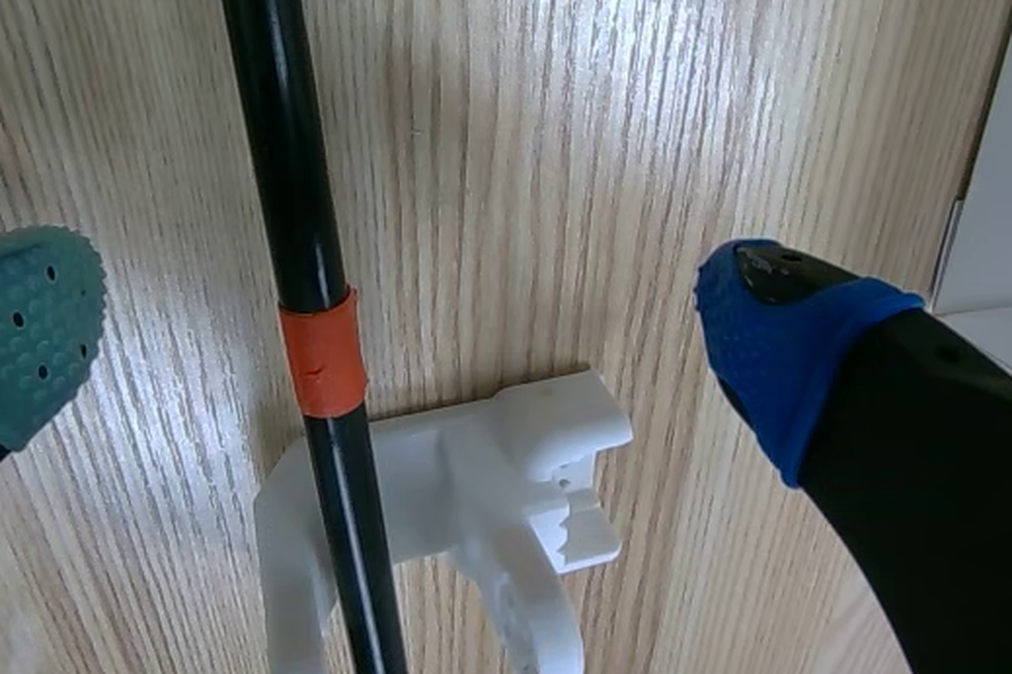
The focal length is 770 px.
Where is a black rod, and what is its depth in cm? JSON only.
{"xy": [272, 129], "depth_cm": 10.6}
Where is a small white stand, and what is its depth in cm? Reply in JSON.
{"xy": [478, 536], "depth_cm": 16.1}
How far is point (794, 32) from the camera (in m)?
0.16
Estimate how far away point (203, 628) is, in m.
0.20
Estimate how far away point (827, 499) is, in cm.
8.9
